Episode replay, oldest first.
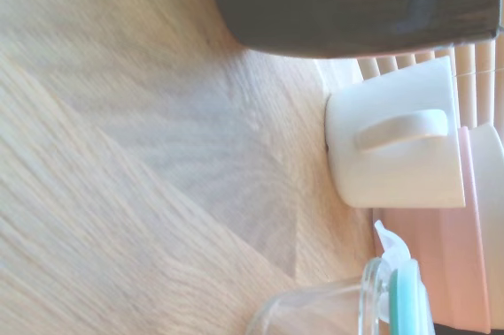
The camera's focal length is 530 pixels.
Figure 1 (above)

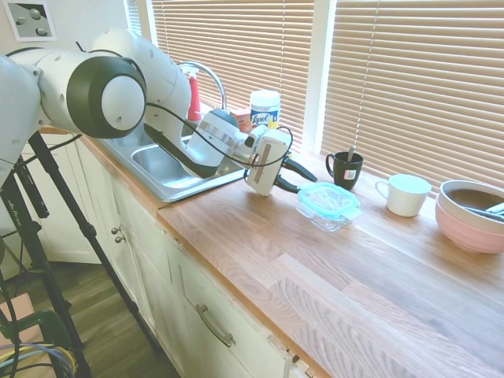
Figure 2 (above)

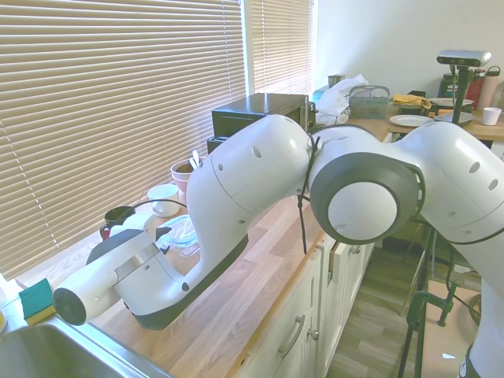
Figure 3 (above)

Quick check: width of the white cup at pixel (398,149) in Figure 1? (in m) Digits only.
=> 0.084
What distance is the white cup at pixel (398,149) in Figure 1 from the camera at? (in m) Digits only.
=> 0.330
